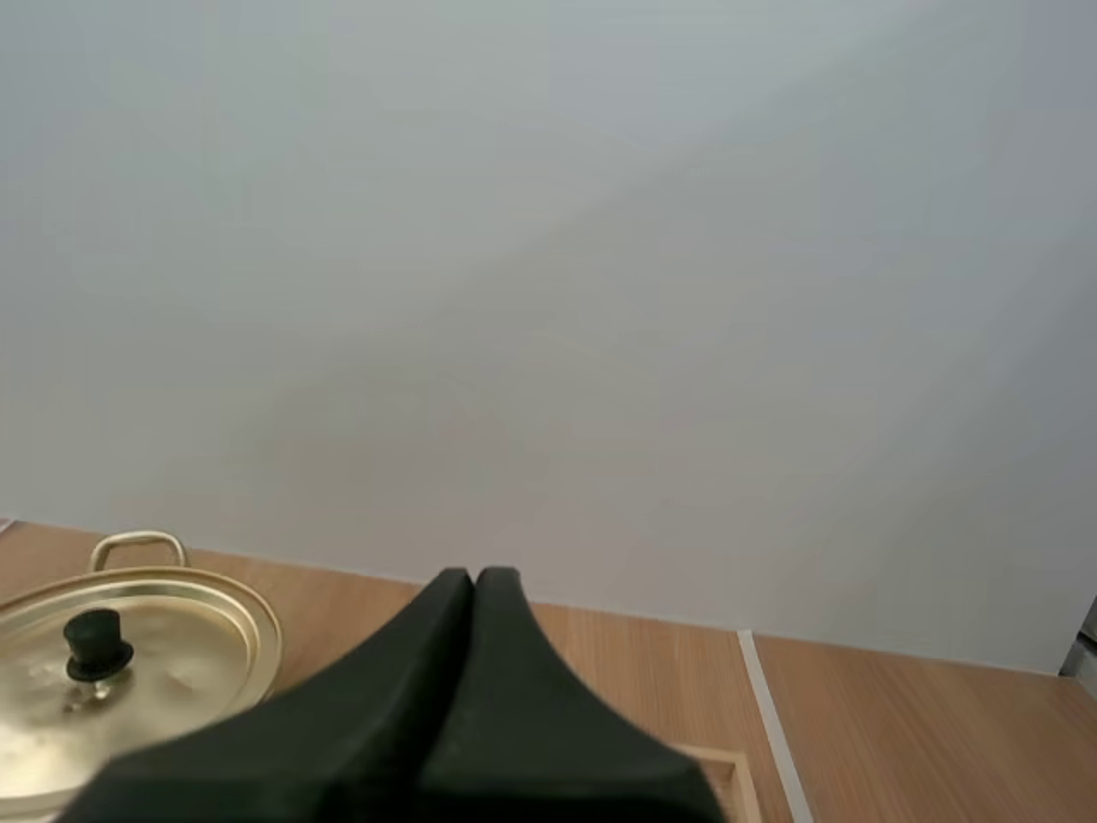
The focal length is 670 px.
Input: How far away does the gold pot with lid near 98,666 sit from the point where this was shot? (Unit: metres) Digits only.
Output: 0.314
